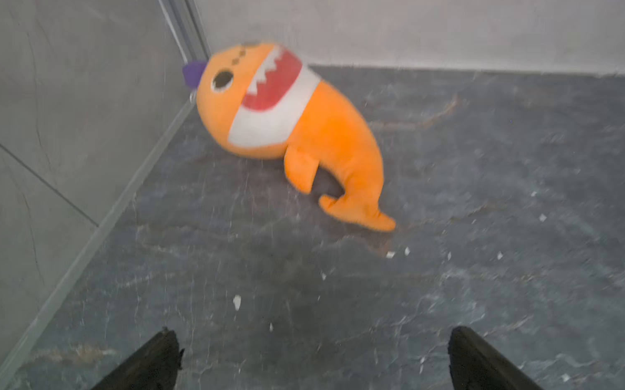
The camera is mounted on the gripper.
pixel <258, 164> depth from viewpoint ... 30.5 centimeters
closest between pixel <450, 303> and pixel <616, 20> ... pixel <450, 303>
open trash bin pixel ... not visible
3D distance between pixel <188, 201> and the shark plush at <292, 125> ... 12.9 centimeters
